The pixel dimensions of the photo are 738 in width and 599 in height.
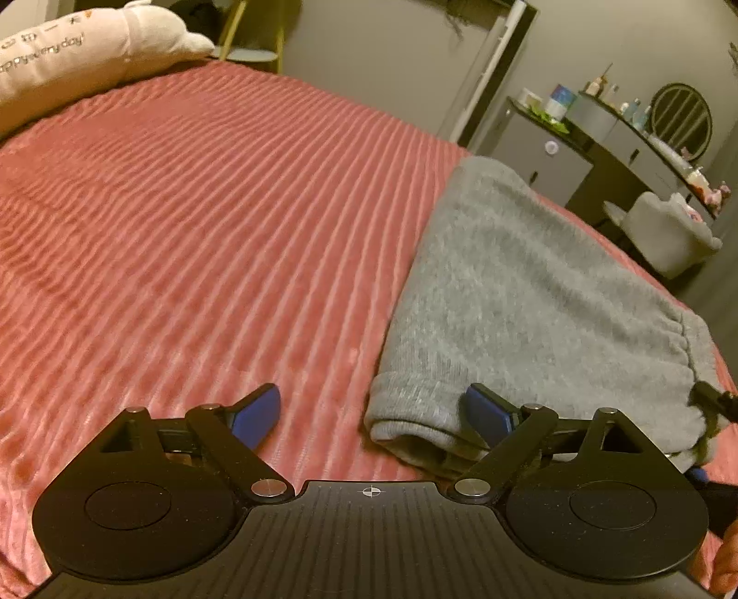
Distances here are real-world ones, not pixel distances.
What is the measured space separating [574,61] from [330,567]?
192.4 centimetres

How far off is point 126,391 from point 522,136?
150.7 centimetres

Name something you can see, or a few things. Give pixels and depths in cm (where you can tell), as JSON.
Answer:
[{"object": "cream pillow", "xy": [83, 50]}, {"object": "red ribbed bedspread", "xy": [208, 231]}, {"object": "grey cabinet", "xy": [544, 156], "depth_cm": 122.7}, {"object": "pale chair", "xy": [669, 234]}]

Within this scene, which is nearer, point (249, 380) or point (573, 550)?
point (573, 550)

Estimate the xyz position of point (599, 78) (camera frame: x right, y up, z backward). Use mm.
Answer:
(1097, 1105, -1119)

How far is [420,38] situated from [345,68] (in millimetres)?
460

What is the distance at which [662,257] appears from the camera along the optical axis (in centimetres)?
104.1

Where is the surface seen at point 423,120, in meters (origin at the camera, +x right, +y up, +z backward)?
(0.268, 1.020, -1.684)

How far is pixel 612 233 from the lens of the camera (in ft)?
4.275

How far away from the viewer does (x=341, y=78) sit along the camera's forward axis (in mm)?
1631

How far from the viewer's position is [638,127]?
109.4cm

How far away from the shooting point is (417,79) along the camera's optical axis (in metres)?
1.547

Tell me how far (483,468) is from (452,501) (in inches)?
0.55

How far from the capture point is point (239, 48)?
55.77 inches

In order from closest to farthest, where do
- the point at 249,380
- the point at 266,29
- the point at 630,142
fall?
the point at 249,380, the point at 630,142, the point at 266,29

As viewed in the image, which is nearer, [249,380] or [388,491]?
[388,491]

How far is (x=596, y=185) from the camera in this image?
49.29 inches

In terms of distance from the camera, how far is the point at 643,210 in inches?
41.25
